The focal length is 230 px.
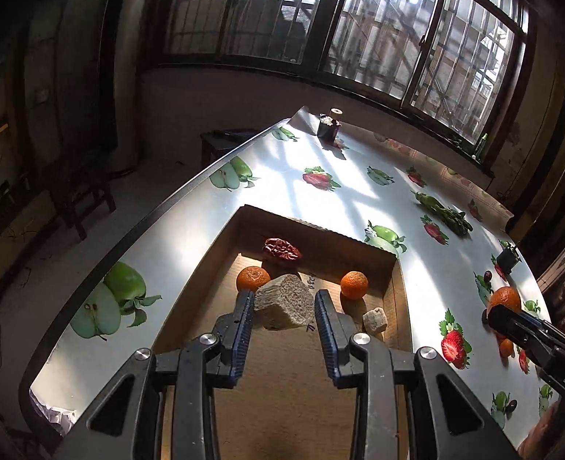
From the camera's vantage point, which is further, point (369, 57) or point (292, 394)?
point (369, 57)

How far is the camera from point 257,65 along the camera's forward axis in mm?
1191

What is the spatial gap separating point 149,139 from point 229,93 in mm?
888

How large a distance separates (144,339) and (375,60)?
61.52 inches

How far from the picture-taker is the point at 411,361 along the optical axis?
0.206ft

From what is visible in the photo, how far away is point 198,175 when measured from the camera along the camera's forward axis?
0.321 m

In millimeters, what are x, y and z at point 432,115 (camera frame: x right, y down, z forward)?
(944, -735, 1049)

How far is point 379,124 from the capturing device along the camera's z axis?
1114 millimetres

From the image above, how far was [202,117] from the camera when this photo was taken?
139.5 cm

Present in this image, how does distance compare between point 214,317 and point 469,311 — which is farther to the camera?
point 469,311

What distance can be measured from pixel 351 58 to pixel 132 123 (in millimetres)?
1662

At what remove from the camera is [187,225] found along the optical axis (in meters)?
0.251

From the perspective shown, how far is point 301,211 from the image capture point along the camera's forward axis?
1.107ft

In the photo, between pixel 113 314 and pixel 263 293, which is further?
pixel 113 314

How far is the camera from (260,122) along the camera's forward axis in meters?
1.326

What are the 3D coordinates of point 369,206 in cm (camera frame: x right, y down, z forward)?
(16.1, -4.5, 39.5)

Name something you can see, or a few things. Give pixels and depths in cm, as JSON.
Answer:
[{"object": "wrinkled red date", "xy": [281, 249], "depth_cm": 23.9}, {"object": "cardboard box", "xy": [286, 393], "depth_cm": 15.2}, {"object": "small pale chunk", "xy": [375, 321], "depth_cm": 20.0}]

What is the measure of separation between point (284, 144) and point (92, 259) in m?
1.217
